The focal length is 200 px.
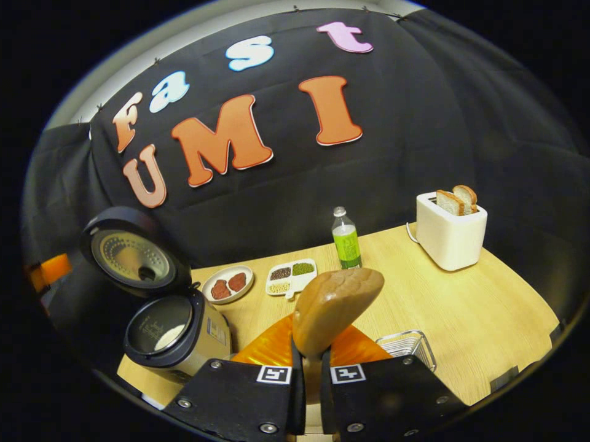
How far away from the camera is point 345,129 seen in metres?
0.586

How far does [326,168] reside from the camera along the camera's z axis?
0.649m

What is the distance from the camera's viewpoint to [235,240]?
31.41 inches

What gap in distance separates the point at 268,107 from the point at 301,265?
0.615 meters

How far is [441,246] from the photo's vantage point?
0.367m

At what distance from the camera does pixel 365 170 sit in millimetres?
637

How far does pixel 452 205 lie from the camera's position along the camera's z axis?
34.6cm

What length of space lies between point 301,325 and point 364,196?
2.178 ft

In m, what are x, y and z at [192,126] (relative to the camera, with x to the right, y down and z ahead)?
(-0.402, -0.413, 0.600)

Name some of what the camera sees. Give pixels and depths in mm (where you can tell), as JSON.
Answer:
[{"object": "wire chopstick holder", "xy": [407, 345]}, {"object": "brown wooden spoon", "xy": [335, 306], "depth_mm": 72}]

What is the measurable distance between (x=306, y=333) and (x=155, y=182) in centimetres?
92.1

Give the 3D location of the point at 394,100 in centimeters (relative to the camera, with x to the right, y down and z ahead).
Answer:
(34.8, -49.9, 51.8)

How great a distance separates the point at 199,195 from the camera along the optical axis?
0.725 m

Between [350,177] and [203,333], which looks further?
[350,177]

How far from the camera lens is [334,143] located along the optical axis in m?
0.611

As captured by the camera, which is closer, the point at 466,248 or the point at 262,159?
the point at 466,248

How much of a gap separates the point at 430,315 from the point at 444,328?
49mm

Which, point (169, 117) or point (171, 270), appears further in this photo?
point (169, 117)
